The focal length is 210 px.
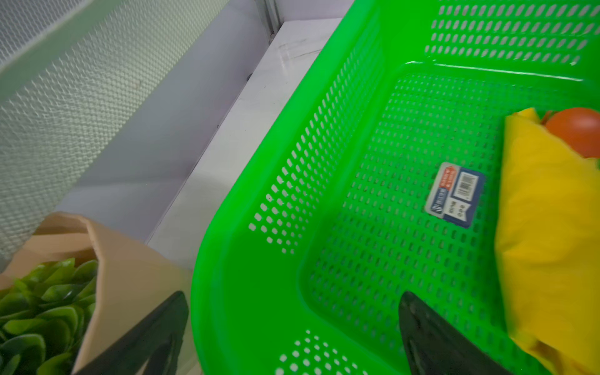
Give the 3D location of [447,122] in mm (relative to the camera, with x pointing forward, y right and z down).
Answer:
(228, 166, -63)

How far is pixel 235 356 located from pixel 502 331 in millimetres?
178

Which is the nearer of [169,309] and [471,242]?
[169,309]

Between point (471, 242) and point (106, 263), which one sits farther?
point (471, 242)

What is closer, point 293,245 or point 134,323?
point 134,323

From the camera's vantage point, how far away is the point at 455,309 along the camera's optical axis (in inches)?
6.17

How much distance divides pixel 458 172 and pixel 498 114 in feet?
0.26

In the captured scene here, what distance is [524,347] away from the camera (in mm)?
127

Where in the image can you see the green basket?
(260, 292)

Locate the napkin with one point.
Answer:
[546,227]

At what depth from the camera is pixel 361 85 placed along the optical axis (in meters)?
0.23

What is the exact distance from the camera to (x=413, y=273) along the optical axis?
173 mm

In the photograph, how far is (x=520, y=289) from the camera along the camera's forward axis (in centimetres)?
13.3

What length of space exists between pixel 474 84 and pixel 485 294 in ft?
0.70

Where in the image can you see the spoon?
(575,133)

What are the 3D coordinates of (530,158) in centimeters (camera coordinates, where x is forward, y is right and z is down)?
(16.8, 18.8, -2.0)

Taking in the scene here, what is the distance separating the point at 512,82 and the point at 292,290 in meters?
0.31

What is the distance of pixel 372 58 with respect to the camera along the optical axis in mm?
237

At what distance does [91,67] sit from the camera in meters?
0.10

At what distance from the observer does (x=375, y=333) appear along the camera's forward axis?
0.16 meters
